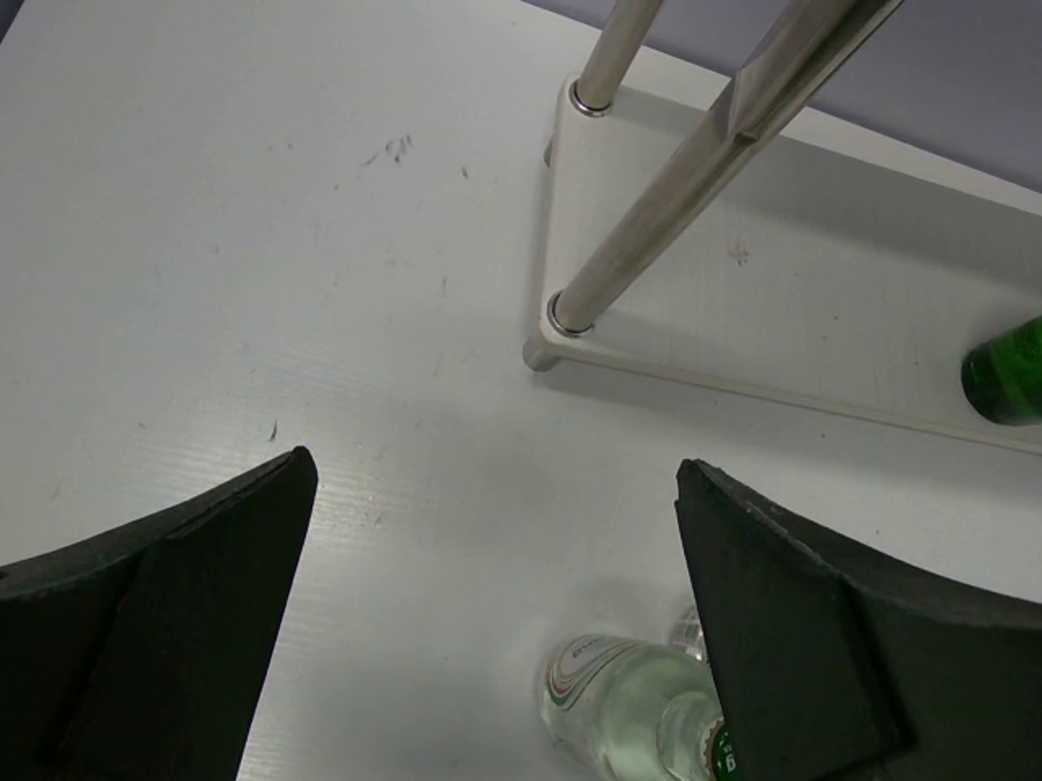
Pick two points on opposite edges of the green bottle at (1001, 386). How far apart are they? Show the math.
True span ≈ 6.0 cm
Opposite edges: (1001, 335), (1001, 423)
Span in pixels = 423 − 335 = 88 px
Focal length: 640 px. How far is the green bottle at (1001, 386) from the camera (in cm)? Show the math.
Distance from the camera = focal length × true span ÷ span in pixels = 640 × 6.0 ÷ 88 = 43.6 cm
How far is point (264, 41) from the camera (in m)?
0.43
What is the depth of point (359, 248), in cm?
41.1
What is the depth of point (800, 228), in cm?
43.3
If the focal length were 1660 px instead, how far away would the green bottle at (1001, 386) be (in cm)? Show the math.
Distance from the camera = focal length × true span ÷ span in pixels = 1660 × 6.0 ÷ 88 = 113.2 cm
